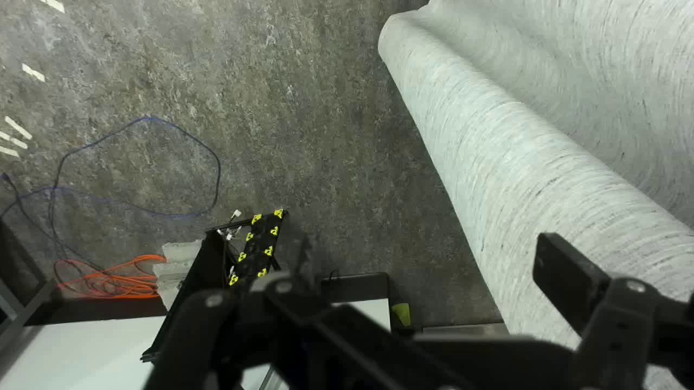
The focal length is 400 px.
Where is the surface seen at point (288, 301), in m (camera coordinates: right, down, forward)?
(-0.017, 0.029, 0.109)

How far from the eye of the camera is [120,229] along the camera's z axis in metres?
1.708

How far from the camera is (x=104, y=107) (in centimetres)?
140.3

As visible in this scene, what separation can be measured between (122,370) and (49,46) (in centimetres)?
123.9

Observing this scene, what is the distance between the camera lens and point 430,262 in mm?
1778

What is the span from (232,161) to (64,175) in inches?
26.91

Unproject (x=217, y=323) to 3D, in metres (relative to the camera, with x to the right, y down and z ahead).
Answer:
(-0.033, 0.031, 0.099)

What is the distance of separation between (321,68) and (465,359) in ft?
4.354

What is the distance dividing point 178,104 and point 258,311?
144.7cm

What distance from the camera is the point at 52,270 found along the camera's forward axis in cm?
186.3

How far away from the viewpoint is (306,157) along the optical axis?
1.508 metres

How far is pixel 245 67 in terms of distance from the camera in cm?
132.5

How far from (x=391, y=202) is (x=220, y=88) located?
2.524 ft

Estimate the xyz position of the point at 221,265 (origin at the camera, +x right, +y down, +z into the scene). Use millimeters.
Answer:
(-520, 279, 1625)

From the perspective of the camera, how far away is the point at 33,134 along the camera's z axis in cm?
147.6

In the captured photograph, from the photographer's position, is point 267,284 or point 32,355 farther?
point 32,355

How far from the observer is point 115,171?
5.080 ft

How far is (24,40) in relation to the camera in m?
1.280

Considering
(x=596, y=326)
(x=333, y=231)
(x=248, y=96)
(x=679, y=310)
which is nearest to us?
(x=596, y=326)

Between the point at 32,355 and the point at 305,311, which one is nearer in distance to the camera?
the point at 305,311

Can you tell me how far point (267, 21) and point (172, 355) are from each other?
4.315 feet

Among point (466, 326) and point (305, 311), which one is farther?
point (466, 326)

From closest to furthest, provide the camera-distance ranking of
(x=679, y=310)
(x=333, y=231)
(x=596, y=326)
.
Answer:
(x=596, y=326), (x=679, y=310), (x=333, y=231)
